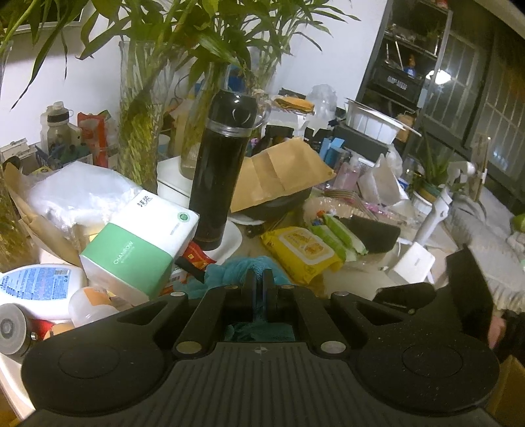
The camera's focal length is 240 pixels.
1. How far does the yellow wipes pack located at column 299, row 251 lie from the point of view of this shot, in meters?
Around 0.388 m.
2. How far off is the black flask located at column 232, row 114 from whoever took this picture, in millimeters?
Around 275 mm.
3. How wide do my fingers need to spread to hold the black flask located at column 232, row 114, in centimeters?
Around 6.1 cm.
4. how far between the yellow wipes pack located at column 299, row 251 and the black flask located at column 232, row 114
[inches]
Around 9.2 in.
